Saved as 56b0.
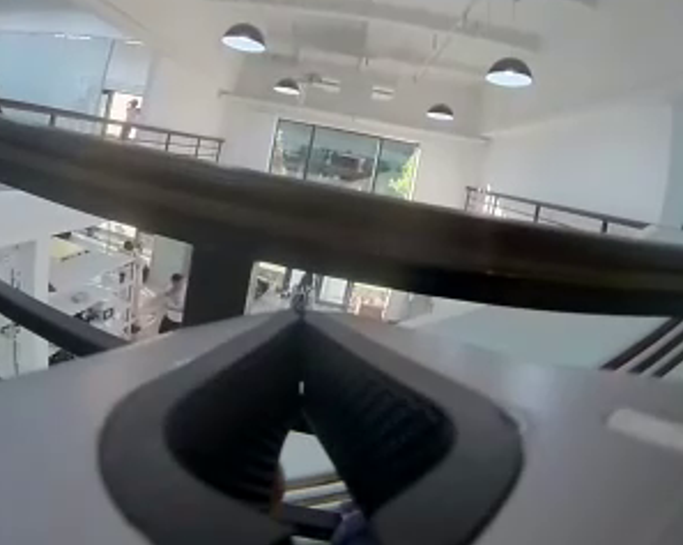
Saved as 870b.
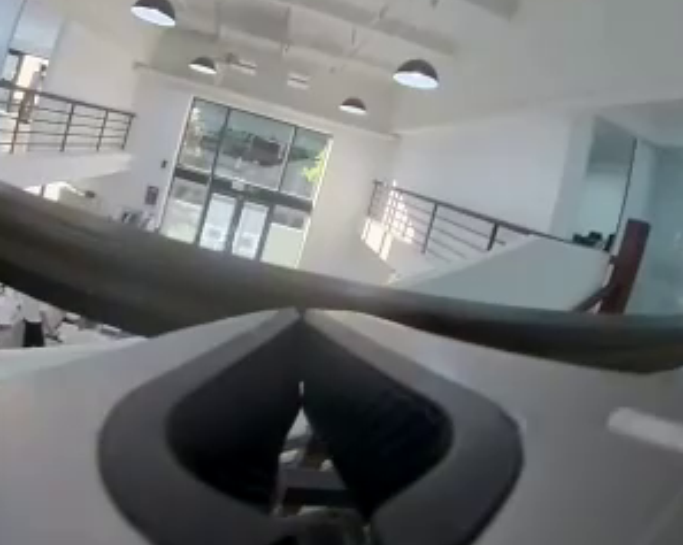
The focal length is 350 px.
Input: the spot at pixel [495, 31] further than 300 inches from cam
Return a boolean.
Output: false
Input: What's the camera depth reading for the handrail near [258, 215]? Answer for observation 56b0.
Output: 10.2 inches
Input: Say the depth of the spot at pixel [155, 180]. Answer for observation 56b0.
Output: 10.1 inches
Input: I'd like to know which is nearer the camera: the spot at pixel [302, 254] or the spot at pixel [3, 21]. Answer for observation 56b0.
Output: the spot at pixel [302, 254]
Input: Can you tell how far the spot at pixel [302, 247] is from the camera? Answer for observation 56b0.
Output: 10.5 inches
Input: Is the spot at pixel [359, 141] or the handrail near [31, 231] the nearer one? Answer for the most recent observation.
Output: the handrail near [31, 231]
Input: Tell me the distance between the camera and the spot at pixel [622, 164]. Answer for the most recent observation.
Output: 158.0 inches
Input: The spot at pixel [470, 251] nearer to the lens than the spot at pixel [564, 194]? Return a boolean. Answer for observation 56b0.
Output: true
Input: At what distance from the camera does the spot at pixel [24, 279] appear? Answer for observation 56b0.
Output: 109.5 inches
